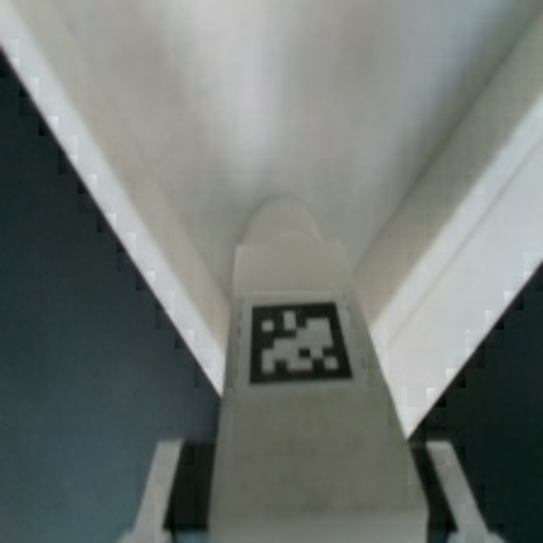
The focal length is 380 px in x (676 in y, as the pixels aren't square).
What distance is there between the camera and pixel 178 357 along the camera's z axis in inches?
5.85

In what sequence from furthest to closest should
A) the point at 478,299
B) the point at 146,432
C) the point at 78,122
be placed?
the point at 146,432, the point at 478,299, the point at 78,122

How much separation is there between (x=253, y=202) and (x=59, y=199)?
6.7 centimetres

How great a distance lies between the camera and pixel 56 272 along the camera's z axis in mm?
138

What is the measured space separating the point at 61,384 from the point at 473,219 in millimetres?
149

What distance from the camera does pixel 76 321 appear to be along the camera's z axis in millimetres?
142

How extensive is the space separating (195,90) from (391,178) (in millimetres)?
72

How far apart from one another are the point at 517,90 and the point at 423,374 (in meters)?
0.059

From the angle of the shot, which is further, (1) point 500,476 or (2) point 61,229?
(1) point 500,476

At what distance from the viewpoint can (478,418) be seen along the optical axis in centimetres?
16.6

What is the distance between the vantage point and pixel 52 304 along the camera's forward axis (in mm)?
140

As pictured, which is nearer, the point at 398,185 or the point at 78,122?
the point at 78,122

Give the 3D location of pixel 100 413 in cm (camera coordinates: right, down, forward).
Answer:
(-6.8, 3.2, 15.0)

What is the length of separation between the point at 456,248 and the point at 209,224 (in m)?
0.082

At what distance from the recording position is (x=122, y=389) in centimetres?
14.9

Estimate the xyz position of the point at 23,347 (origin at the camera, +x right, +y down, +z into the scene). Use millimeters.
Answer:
(-94, 17, 142)

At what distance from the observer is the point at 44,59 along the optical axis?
100 mm

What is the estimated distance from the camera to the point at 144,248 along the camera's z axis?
11.0cm

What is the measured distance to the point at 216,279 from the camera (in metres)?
0.141

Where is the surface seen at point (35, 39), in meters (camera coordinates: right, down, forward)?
(-0.062, -0.033, 0.099)

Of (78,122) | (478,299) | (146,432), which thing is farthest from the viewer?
(146,432)

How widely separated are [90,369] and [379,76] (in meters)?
0.122

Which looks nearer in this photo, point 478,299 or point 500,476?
point 478,299
